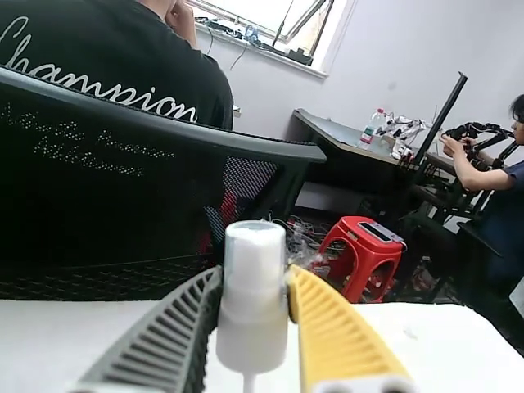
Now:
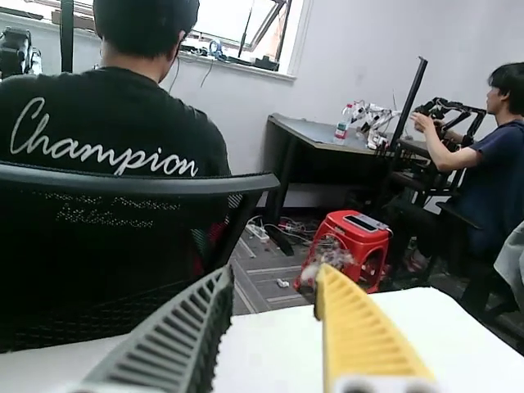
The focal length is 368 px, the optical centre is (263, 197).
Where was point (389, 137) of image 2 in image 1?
[415, 150]
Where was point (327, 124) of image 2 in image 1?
[352, 128]
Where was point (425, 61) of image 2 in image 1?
[465, 78]
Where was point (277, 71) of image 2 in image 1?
[309, 66]
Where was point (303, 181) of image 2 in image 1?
[319, 182]
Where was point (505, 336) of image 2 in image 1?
hidden
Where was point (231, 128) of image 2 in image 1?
[254, 117]
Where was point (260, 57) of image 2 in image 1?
[295, 49]
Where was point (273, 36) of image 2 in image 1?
[310, 30]
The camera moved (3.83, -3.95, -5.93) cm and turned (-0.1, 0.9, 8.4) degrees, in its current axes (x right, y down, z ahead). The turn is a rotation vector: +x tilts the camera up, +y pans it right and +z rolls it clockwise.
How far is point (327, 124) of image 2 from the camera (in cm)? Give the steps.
Same point in image 1: (352, 128)
Lens distortion: small
Corrected for the turn = (352, 128) rotated by (0.1, -0.9, -8.4) degrees = (335, 116)
Shift in x = 335 - 327 = 8 px, too small to triangulate
Depth by eye: about 236.9 cm
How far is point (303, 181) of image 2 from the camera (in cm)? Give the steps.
Same point in image 1: (319, 182)
Lens distortion: small
Corrected for the turn = (319, 182) rotated by (0.1, -0.9, -8.4) degrees = (310, 174)
Shift in x = 310 - 303 = 7 px, too small to triangulate
Depth by eye: about 235.1 cm
